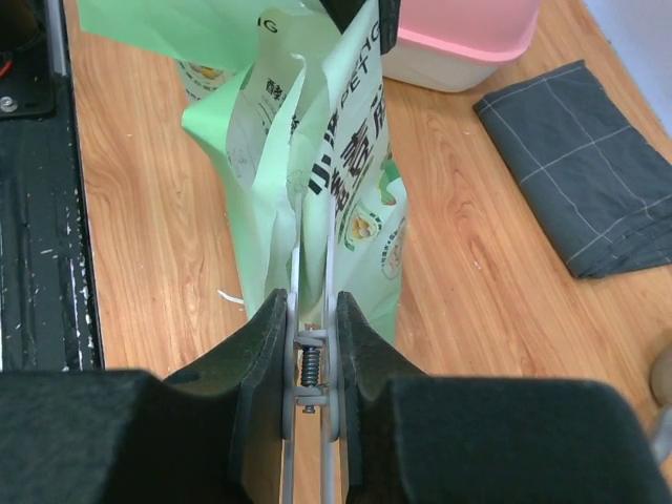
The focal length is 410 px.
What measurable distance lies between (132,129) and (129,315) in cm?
18.7

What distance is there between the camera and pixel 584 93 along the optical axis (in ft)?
1.643

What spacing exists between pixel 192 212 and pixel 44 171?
138 mm

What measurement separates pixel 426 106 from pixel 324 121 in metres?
0.378

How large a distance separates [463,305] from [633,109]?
0.401 metres

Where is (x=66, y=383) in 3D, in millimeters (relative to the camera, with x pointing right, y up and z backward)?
(-22, -11, -34)

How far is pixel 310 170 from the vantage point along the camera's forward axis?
150 millimetres

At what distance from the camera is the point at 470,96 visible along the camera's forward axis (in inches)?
19.76

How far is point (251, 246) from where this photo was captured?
0.164 metres

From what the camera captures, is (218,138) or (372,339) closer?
(372,339)

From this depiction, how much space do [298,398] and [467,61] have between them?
1.327ft

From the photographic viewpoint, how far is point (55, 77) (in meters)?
0.404

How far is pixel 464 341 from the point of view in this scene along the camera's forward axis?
384 mm

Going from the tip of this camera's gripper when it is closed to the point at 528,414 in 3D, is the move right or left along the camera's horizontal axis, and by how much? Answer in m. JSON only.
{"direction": "right", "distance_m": 0.022}

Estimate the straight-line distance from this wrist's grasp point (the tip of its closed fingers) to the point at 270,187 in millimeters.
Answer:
45

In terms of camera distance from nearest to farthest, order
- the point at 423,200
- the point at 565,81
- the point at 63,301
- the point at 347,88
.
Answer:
the point at 347,88, the point at 63,301, the point at 423,200, the point at 565,81

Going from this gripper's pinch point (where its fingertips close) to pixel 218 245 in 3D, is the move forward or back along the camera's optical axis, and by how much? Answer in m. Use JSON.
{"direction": "forward", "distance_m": 0.226}

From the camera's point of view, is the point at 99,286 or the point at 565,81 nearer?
the point at 99,286

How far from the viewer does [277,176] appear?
0.147m

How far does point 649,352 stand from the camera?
416mm

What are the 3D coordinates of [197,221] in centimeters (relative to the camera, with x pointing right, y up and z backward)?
(-12.6, 2.6, -38.0)

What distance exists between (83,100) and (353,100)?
14.54 inches

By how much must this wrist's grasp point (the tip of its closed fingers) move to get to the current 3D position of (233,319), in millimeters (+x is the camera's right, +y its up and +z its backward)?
(-79, -41, -204)

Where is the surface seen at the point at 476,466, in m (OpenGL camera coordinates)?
(0.011, -0.016, -0.030)

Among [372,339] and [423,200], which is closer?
[372,339]

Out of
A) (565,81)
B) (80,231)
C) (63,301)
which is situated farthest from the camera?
(565,81)

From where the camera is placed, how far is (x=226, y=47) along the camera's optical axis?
195 millimetres
